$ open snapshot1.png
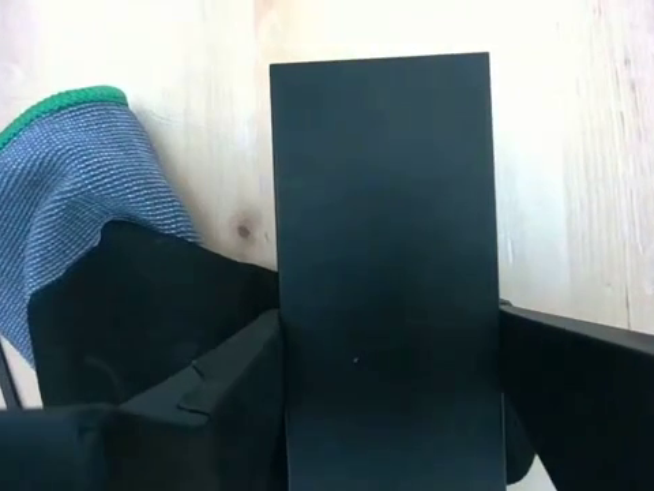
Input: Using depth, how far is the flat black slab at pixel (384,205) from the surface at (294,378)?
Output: 0.043 m
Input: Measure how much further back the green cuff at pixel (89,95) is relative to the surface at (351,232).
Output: 0.026 m
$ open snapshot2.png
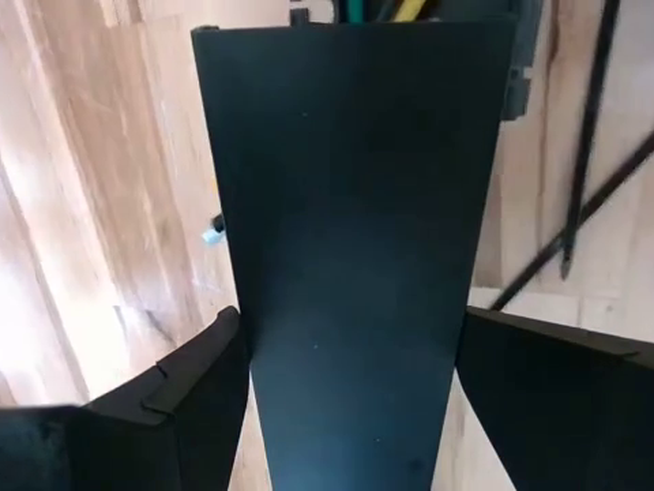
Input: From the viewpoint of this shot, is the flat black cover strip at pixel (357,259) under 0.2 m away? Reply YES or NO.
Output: YES
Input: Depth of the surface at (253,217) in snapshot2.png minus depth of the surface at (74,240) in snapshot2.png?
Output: -0.128 m
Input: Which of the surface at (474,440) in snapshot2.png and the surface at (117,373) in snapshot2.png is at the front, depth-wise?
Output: the surface at (474,440) in snapshot2.png
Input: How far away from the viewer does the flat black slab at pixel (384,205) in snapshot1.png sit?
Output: 0.095 m
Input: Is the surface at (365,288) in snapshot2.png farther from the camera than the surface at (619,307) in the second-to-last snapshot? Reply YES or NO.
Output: NO
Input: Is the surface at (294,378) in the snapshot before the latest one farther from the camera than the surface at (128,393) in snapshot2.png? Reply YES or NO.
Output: YES
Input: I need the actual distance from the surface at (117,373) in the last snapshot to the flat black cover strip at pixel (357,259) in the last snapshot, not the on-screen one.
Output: 0.214 m
